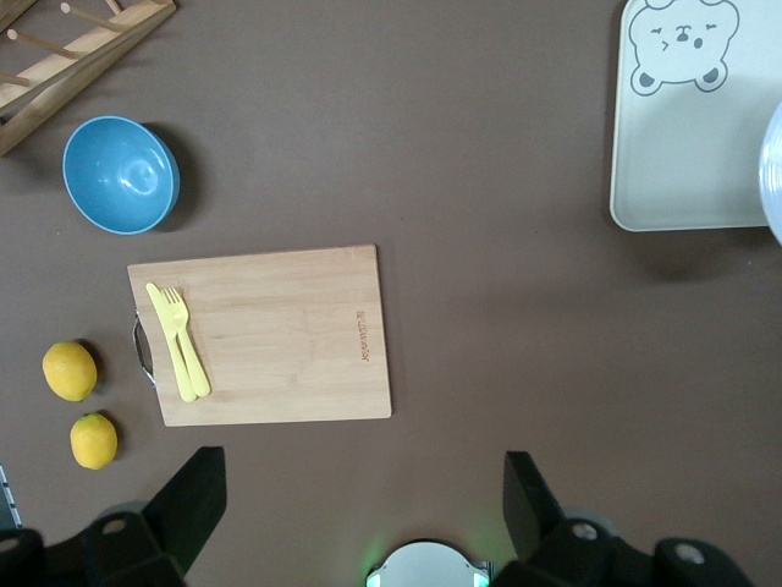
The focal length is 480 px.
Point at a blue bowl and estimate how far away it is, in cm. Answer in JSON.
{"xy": [120, 171], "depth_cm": 58.7}
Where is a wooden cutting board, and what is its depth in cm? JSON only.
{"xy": [286, 327], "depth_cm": 63.0}
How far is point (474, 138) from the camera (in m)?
0.565
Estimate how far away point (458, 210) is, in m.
0.588
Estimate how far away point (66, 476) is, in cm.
73.3
